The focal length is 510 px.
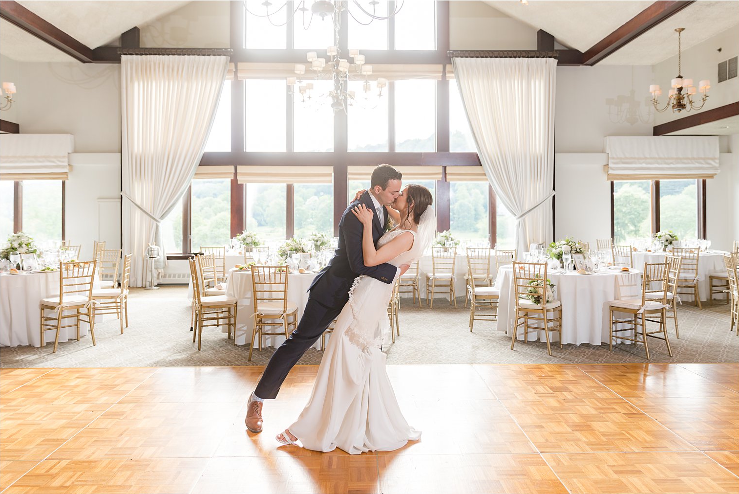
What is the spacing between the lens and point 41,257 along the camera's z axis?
630 cm

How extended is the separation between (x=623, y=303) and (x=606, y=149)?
611cm

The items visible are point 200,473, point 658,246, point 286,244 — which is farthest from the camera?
point 658,246

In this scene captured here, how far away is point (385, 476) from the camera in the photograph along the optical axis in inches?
108

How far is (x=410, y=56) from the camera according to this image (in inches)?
421

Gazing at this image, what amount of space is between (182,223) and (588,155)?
8.72 metres

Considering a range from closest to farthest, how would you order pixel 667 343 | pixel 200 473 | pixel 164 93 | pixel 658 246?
1. pixel 200 473
2. pixel 667 343
3. pixel 658 246
4. pixel 164 93

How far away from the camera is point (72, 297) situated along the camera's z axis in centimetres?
595

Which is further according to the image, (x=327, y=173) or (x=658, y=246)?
(x=327, y=173)

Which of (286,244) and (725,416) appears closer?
(725,416)

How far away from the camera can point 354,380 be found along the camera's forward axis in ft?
9.76

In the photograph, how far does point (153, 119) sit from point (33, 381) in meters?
7.28

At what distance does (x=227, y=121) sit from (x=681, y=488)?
10.3 meters

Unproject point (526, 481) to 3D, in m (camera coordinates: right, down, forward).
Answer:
(0.84, 1.24, 2.71)

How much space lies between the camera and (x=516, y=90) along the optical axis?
34.4ft

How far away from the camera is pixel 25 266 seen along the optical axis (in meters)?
5.99

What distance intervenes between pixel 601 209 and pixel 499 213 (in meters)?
2.17

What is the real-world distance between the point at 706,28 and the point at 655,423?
7.97 m

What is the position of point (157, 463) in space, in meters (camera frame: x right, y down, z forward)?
(-1.21, 1.23, 2.89)

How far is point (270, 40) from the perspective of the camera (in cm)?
1078

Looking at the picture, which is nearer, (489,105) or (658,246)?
(658,246)

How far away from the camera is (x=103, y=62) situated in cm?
1050

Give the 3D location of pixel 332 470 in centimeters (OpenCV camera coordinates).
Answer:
(-20, 124, 281)
